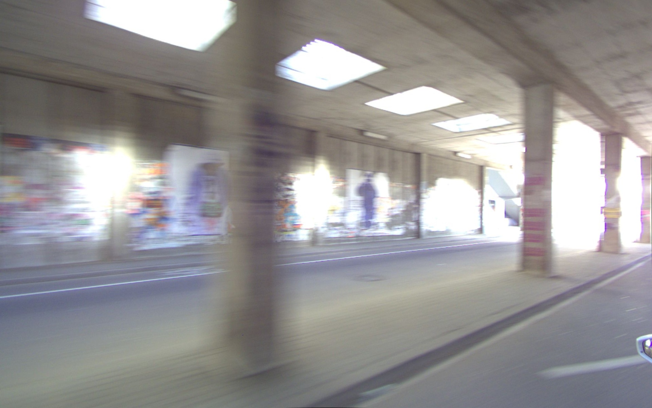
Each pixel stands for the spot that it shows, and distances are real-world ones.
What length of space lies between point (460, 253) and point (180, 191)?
31.6ft

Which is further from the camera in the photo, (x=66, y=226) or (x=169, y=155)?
(x=169, y=155)

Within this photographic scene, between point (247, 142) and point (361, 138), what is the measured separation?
12856 mm

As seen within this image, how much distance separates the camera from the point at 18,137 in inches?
317

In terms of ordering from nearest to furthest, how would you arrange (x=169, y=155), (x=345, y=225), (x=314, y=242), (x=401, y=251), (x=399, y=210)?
(x=169, y=155) → (x=401, y=251) → (x=314, y=242) → (x=345, y=225) → (x=399, y=210)

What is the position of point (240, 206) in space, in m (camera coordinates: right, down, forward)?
(-0.72, 0.00, 2.74)

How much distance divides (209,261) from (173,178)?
110 inches

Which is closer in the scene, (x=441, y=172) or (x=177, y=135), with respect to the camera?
(x=177, y=135)

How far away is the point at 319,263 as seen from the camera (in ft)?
31.3

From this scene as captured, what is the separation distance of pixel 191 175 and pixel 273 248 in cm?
871

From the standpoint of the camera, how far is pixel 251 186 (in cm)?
278

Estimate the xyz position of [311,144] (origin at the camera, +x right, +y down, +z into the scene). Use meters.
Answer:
(-0.70, -2.42, 13.62)

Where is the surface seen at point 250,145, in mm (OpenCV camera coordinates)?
(-639, -481, 2739)

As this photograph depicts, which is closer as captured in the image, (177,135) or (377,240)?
(177,135)

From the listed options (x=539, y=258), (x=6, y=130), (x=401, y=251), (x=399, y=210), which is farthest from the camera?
(x=399, y=210)

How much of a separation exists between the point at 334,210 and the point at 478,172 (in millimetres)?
13162

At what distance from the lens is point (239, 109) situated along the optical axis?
2.72 meters

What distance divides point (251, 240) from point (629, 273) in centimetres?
1001

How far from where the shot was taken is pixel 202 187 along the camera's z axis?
10.8 meters

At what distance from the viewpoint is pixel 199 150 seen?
35.3 feet

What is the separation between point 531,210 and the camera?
24.3ft

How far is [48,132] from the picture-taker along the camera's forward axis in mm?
8415

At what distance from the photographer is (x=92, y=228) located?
29.6 feet
